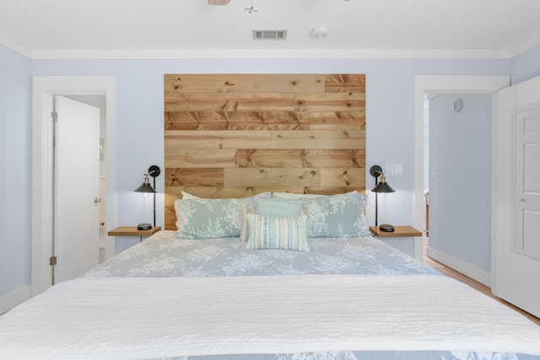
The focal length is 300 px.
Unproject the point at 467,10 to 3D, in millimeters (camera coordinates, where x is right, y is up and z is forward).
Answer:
(1441, 1240, 2223)

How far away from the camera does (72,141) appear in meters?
3.28

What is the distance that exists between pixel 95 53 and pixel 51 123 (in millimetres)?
831

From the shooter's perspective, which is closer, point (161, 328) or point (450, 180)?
point (161, 328)

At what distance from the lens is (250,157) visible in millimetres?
2939

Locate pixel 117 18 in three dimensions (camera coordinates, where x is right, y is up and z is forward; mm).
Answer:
(-1166, 1240, 2326)

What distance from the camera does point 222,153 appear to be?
2.94 m

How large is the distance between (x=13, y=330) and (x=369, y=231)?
2549 millimetres

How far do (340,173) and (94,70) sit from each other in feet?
8.45

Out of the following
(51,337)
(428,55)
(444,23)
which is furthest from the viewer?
(428,55)

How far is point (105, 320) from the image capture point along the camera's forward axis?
3.35 ft

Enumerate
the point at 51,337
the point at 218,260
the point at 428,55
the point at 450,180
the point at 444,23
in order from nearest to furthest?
the point at 51,337 < the point at 218,260 < the point at 444,23 < the point at 428,55 < the point at 450,180

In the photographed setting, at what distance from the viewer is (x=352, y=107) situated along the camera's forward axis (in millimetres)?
2943

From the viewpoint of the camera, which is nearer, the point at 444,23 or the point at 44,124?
the point at 444,23

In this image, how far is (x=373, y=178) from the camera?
294cm

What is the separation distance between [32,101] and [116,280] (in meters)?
2.53

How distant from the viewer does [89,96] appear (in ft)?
14.0

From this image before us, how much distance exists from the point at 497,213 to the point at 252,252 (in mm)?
2535

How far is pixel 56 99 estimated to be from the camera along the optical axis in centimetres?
306

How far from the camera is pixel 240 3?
2152 mm

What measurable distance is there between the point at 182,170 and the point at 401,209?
7.07 feet

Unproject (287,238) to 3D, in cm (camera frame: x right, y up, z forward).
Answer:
(11, -39, 201)

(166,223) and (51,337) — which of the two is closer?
(51,337)
